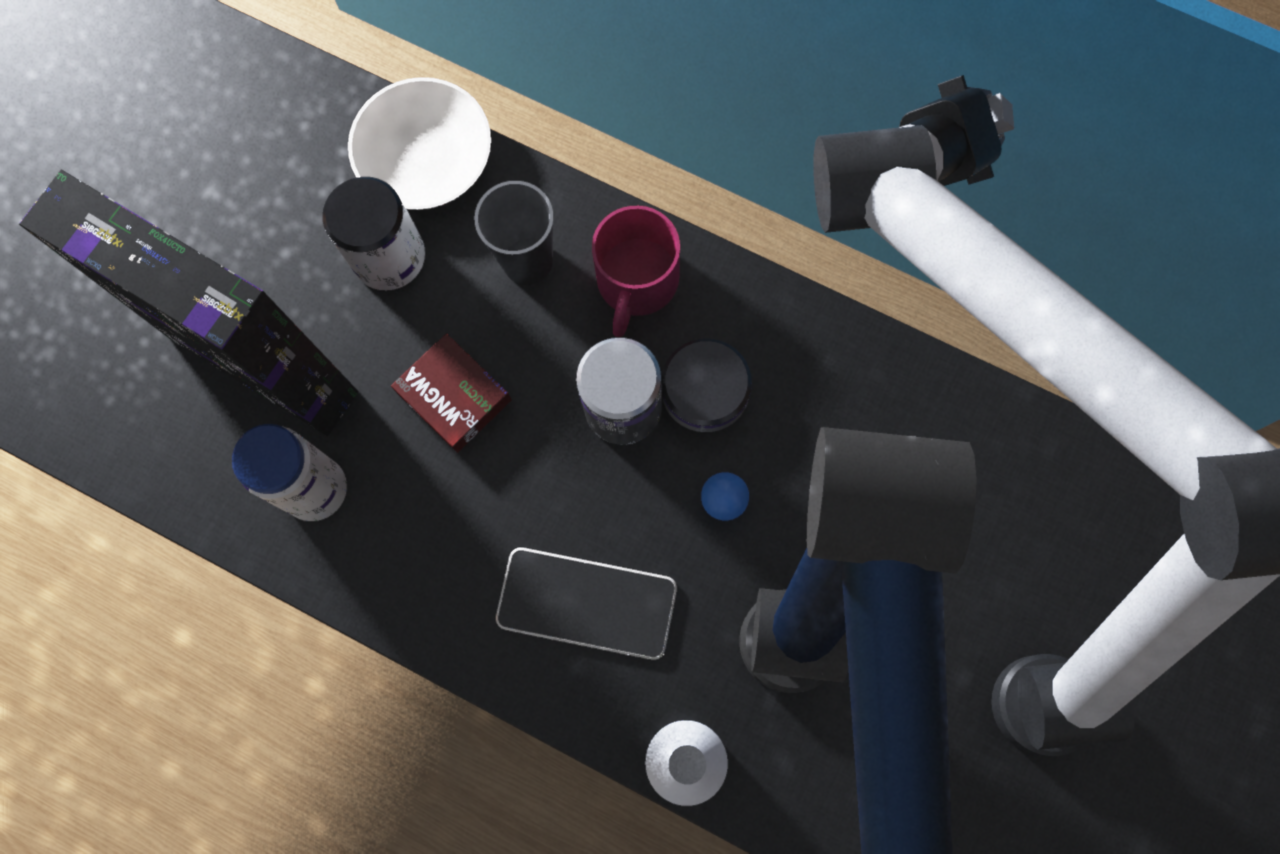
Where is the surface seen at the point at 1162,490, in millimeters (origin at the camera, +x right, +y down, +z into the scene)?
(489, 59, 1140)

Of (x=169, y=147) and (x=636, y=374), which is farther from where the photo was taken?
(x=169, y=147)

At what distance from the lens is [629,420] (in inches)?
42.08

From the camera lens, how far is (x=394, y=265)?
1150mm

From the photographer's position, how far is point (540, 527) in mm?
1146

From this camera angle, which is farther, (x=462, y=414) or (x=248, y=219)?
(x=248, y=219)

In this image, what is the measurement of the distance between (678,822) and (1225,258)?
99.7cm

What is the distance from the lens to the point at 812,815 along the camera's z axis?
108.0cm

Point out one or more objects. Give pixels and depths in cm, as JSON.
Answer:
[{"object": "box", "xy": [451, 392], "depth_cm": 114.9}, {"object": "bottle", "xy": [686, 763], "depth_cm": 96.0}]

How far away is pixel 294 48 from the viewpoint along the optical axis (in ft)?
4.164

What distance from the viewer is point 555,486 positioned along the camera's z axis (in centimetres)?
115.5

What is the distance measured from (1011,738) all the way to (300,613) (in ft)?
3.466

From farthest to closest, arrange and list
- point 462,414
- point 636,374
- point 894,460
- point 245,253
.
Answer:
point 245,253
point 462,414
point 636,374
point 894,460

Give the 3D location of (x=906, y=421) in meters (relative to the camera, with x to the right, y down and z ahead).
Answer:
(0.254, -0.005, 1.161)

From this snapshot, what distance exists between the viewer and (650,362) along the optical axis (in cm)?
106.6

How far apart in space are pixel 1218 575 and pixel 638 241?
692mm

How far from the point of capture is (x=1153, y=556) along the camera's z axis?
1126 mm

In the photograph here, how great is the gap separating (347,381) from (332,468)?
8.7 cm
